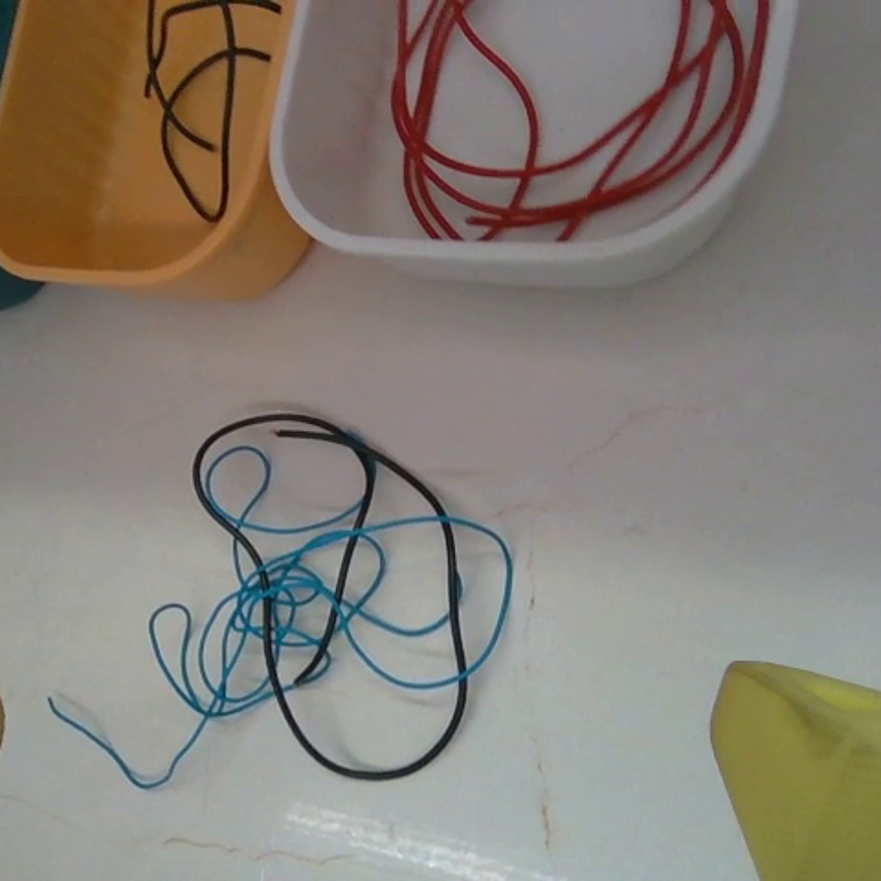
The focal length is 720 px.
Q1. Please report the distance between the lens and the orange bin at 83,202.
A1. 37.8 centimeters

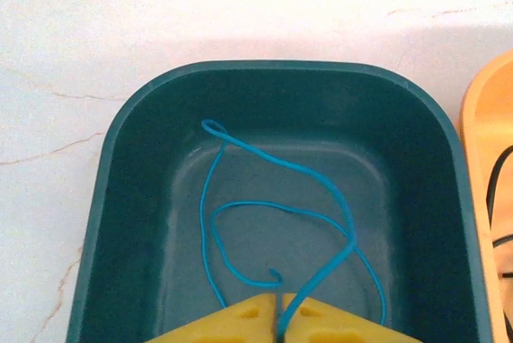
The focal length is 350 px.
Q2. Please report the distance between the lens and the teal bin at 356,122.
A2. 20.3 centimeters

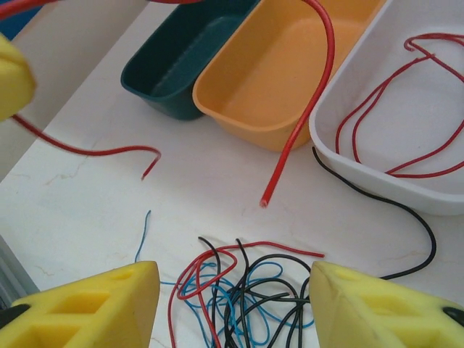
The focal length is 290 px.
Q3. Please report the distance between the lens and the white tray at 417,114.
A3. 29.5 centimeters

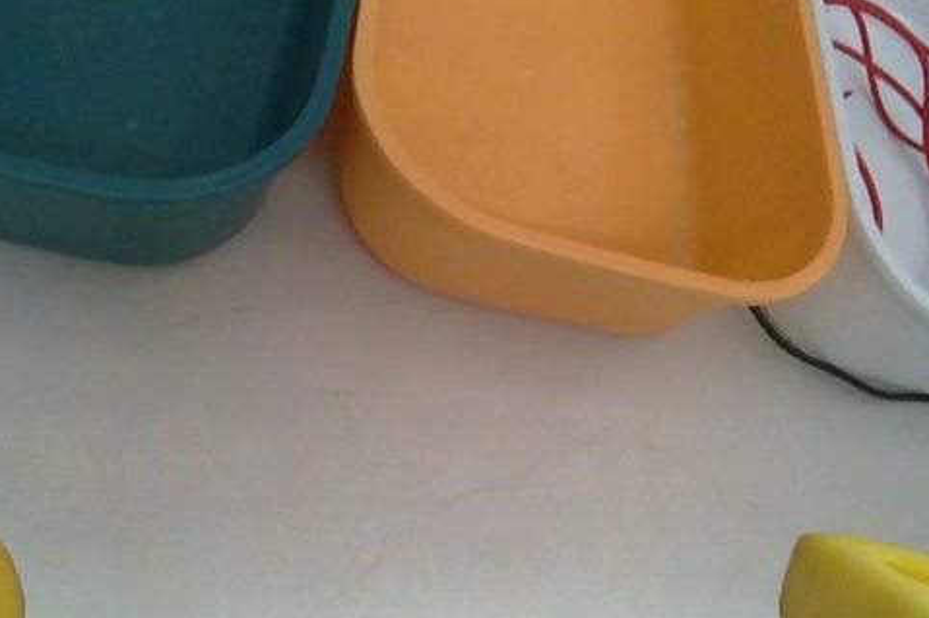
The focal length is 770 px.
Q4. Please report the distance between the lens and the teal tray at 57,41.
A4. 25.5 centimeters

